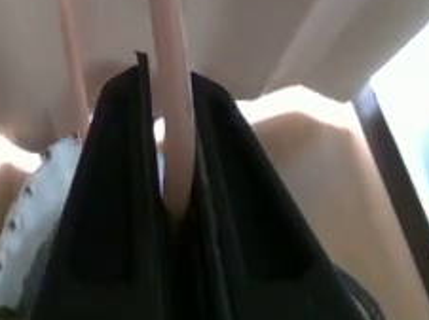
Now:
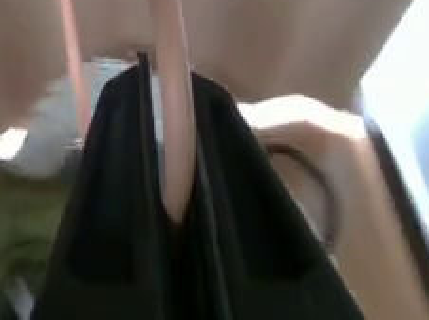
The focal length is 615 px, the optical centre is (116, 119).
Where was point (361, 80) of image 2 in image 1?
[363, 73]
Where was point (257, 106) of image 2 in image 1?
[253, 104]
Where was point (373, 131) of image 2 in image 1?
[373, 125]
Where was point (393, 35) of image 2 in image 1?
[405, 31]
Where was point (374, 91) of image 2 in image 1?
[377, 85]
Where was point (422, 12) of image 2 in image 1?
out of view
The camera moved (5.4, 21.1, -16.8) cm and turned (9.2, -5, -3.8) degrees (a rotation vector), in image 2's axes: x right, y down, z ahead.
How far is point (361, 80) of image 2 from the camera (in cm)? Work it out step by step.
Match in image 1: (363, 73)
Lens distortion: small
With the camera's turn undone = (363, 73) rotated by (-9.2, 5, 3.8) degrees = (428, 191)
Parallax in y = 191 − 80 = 111 px
Pixels from centre = 191 − 119 = 72 px
Depth = (focal length × move down − pixels from centre × move ahead) / parallax = (615 × 21.1 − 72 × (-16.8)) / 111 = (12976.5 − (-1209.6)) / 111 = 14186.1 / 111 = 127.8 cm
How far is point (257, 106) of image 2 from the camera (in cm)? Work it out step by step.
Match in image 1: (253, 104)
Lens distortion: small
With the camera's turn undone = (253, 104) rotated by (-9.2, 5, 3.8) degrees = (310, 215)
Parallax in y = 215 − 106 = 109 px
Pixels from centre = 215 − 119 = 96 px
Depth = (focal length × move down − pixels from centre × move ahead) / parallax = (615 × 21.1 − 96 × (-16.8)) / 109 = (12976.5 − (-1612.8)) / 109 = 14589.3 / 109 = 133.8 cm
